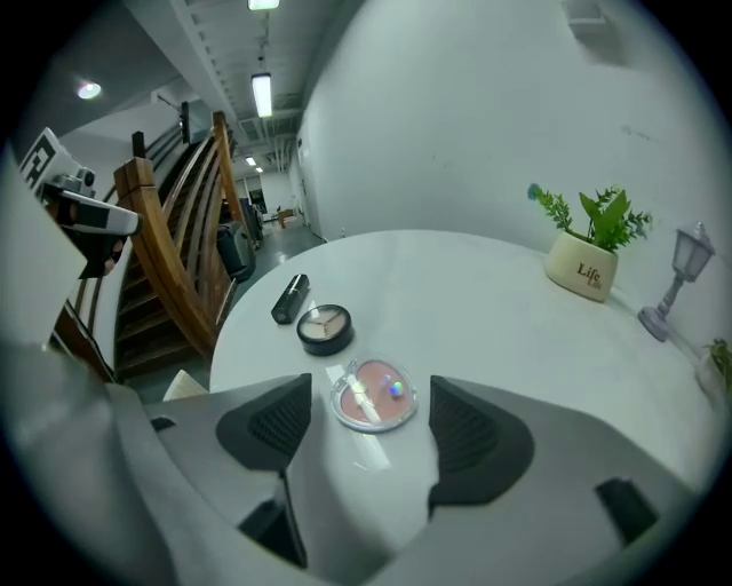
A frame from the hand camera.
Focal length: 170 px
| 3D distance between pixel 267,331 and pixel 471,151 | 65.7 centimetres |
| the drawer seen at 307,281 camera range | not visible |
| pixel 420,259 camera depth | 29.0 centimetres |
